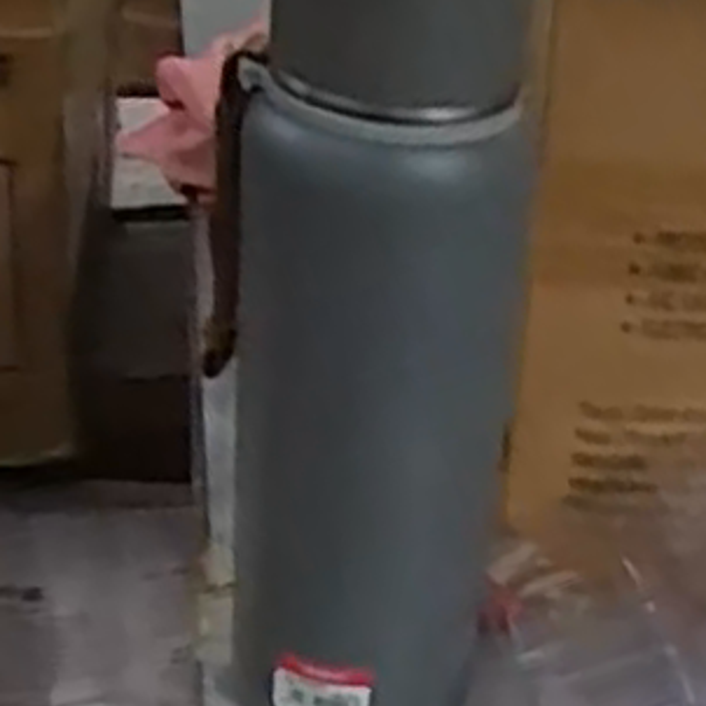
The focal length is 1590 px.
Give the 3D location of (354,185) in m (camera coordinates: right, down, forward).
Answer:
(0.001, -0.045, 0.437)

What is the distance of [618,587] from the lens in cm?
51.6

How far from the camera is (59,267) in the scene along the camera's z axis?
1.122m

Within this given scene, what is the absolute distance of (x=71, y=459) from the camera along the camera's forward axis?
4.099 ft

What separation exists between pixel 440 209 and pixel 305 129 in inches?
1.76

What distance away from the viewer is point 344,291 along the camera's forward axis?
1.545 feet

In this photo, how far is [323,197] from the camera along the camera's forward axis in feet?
1.464

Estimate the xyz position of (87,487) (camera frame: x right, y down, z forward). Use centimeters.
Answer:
(-20.8, 10.7, 126.8)

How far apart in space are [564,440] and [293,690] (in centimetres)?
13.8

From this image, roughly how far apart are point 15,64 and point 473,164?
64.8cm

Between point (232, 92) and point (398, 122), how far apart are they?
0.217ft

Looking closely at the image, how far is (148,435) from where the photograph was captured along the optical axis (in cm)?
134.2

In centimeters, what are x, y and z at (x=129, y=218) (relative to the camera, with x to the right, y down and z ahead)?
(-22.6, -13.5, 166.2)

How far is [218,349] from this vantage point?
0.509 m

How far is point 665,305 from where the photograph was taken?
0.547 metres

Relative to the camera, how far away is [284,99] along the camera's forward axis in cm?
43.5
